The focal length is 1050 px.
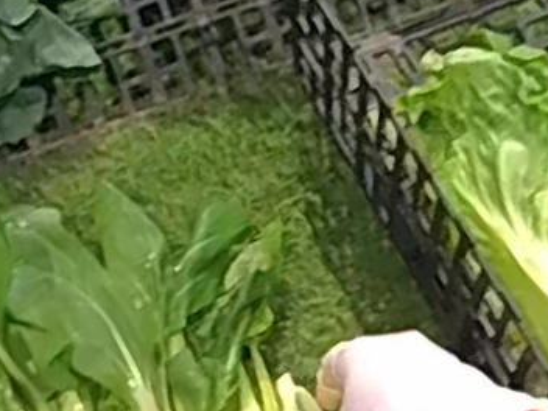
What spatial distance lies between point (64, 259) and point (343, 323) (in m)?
0.16

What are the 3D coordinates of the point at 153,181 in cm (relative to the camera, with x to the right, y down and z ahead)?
(-7.6, -1.5, 65.7)

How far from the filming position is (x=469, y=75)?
1.854ft

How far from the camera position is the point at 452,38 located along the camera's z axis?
2.310 ft

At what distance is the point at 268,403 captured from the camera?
0.56 metres

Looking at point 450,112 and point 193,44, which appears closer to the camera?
point 450,112

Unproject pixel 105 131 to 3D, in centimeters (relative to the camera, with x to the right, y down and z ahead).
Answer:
(-10.9, -4.8, 67.9)

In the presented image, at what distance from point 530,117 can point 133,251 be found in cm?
23.3

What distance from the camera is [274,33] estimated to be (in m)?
0.71

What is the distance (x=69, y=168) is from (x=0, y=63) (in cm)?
7.9

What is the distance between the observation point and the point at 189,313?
56.5 cm

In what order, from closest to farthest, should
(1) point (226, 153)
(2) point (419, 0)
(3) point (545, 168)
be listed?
(3) point (545, 168), (1) point (226, 153), (2) point (419, 0)

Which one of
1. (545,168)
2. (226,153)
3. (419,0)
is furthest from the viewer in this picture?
(419,0)

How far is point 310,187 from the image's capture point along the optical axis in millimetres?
655

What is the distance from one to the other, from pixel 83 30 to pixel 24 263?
0.583ft

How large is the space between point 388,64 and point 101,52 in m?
0.19

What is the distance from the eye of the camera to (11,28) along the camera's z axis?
24.52 inches

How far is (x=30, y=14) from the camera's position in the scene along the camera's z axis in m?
0.63

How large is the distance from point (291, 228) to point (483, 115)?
139 mm

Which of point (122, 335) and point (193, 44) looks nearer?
point (122, 335)

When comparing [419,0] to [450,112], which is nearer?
[450,112]

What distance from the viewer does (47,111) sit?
67.2 centimetres

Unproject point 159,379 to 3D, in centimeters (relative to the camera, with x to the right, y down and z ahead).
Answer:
(-6.2, 9.4, 56.2)
